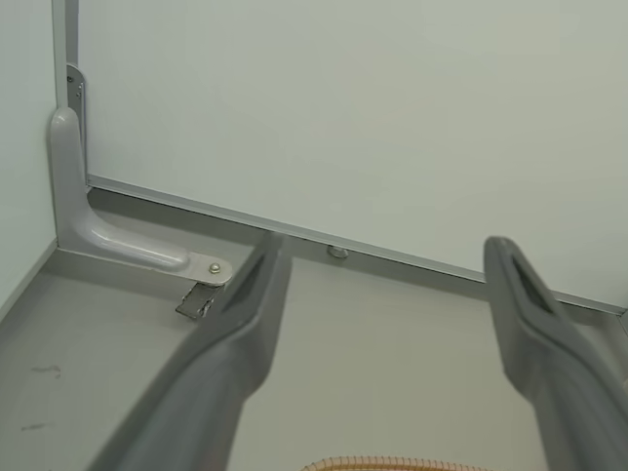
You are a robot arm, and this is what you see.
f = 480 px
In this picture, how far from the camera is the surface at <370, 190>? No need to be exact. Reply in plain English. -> I'd estimate 696 millimetres.
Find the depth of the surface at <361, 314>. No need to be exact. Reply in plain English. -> It's 758 millimetres away.
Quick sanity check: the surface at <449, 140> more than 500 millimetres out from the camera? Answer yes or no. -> yes
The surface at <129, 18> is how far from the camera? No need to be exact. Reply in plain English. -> That's 569 millimetres.
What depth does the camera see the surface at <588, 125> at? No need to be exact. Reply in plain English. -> 601 millimetres, roughly.
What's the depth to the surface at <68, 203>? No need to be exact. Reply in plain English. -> I'd say 577 millimetres.
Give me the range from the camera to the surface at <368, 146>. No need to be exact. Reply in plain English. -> Estimated at 652 millimetres.
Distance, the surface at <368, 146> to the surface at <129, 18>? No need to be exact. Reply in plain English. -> Roughly 328 millimetres.
